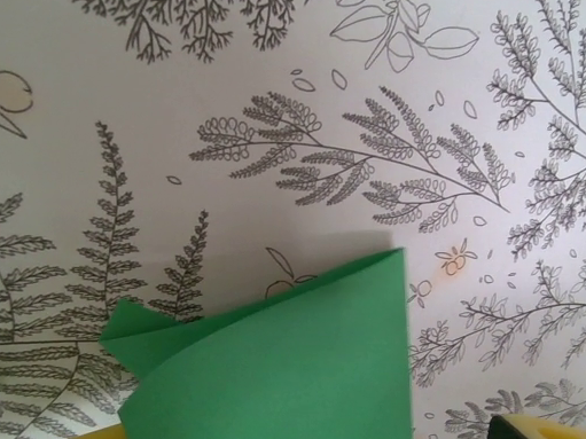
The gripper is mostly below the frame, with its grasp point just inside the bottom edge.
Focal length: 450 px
<question>L/R offset to the plain bright-green paper sheet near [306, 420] from the tips (inches)?</question>
<answer>0.2 to the left</answer>
<question>How much distance separates the camera from the plain bright-green paper sheet (inches)?</question>
<answer>4.3</answer>
